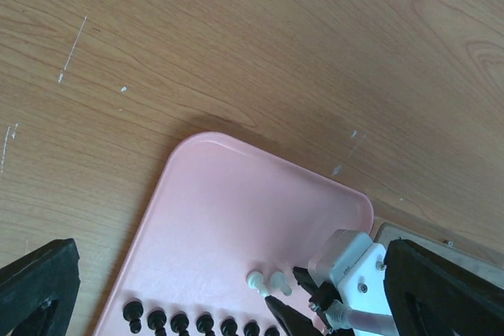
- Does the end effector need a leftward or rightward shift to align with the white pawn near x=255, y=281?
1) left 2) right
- 2
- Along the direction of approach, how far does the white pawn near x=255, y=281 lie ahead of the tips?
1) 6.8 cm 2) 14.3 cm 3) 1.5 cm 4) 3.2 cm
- 2
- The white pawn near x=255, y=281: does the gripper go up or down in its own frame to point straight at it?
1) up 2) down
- 2
